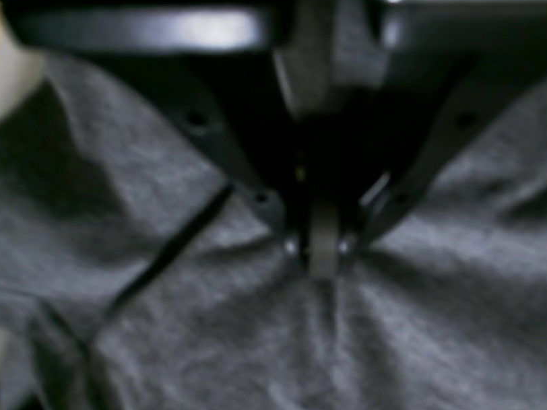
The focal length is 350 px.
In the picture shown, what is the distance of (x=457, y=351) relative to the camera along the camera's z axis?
102 mm

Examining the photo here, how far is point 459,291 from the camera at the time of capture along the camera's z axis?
0.337 feet

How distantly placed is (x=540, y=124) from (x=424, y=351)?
7.7cm

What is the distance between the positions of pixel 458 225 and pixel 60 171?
136mm

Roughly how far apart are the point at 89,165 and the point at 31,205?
2.3 cm

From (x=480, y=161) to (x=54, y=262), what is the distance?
14.7 centimetres

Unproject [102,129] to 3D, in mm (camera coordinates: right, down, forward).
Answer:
(-55, -25, 128)

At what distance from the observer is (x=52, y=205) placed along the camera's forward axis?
139 mm

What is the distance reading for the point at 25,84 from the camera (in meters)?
0.158

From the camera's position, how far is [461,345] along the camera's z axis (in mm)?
101

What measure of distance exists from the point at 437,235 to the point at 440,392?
0.167ft

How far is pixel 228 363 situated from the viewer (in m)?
0.131

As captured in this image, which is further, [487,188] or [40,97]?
[40,97]

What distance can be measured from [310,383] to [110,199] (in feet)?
0.316

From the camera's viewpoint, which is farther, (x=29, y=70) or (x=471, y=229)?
(x=29, y=70)

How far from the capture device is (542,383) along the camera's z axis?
9.2 centimetres

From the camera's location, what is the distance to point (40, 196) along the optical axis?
0.139 meters

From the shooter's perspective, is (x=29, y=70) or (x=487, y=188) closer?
(x=487, y=188)

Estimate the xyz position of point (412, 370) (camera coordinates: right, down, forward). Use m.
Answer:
(0.045, 0.055, 0.110)

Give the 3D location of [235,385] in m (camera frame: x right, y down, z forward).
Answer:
(-0.014, 0.065, 0.131)

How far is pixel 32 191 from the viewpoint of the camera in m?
0.139
